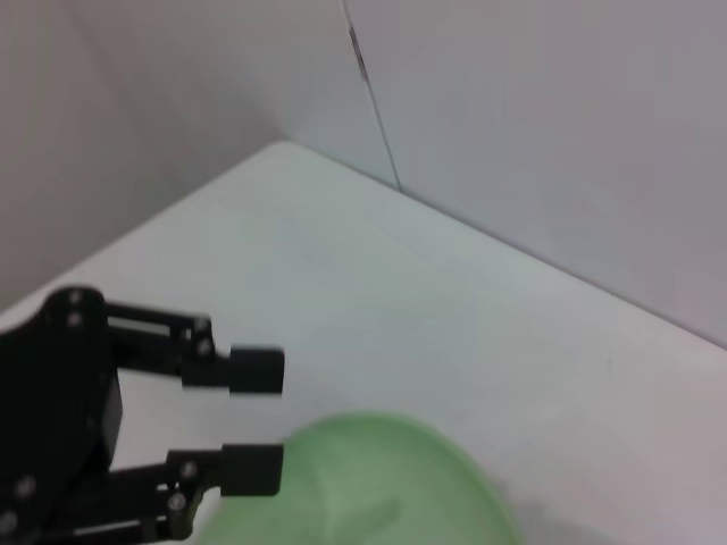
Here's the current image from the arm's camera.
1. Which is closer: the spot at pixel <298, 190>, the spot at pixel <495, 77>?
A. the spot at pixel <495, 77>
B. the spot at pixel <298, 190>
A.
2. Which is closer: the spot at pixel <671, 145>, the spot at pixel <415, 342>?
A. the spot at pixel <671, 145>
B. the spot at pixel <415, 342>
A.
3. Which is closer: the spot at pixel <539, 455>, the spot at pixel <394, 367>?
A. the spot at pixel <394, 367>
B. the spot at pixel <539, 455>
B.
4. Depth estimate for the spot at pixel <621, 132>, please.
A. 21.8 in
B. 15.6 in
B.
